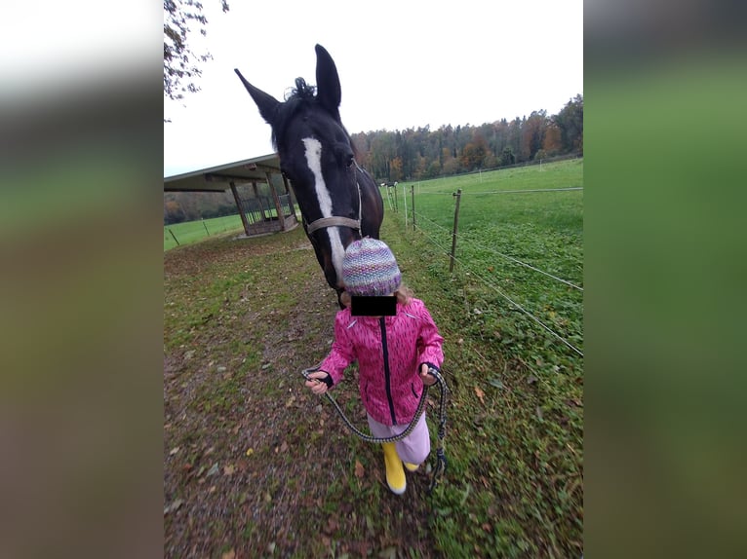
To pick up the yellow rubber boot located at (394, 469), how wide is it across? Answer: 6.7 centimetres
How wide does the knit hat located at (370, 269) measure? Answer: 19.8 centimetres
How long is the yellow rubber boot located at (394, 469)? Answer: 21.0 centimetres
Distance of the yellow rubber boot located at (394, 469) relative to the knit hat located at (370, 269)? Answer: 83.2 centimetres
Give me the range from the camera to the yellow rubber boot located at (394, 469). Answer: 119.3 centimetres
